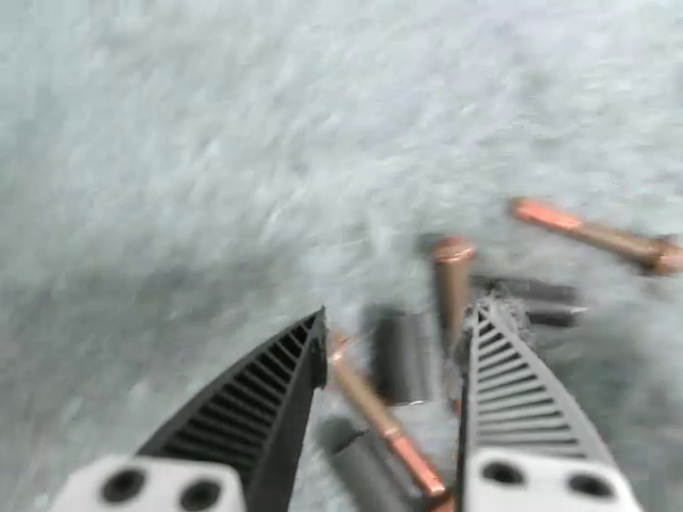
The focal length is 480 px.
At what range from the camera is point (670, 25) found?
0.854ft

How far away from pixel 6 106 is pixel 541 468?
25.6 centimetres

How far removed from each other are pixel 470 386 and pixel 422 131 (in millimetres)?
165

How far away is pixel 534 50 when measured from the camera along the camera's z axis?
24.8 centimetres

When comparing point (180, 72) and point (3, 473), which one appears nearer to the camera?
point (3, 473)

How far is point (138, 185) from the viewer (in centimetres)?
21.2

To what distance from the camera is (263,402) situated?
9.9cm

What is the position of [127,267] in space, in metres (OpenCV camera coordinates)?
(-0.089, 0.005, 0.201)

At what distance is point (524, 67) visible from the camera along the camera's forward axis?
245mm

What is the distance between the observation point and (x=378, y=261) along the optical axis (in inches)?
8.24

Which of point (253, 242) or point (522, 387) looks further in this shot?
point (253, 242)

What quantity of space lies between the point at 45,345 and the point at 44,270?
31 millimetres

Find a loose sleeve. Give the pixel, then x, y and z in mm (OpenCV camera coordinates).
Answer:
(400, 357), at (23, 39, 185)

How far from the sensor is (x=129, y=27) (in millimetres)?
236

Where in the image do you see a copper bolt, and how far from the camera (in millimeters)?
(372, 410), 183 millimeters

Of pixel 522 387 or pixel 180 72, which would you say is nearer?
pixel 522 387

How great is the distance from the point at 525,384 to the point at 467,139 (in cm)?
16.7

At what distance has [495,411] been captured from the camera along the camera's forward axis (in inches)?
3.24

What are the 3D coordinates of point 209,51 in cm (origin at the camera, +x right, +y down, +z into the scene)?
(-6.4, -10.0, 23.5)
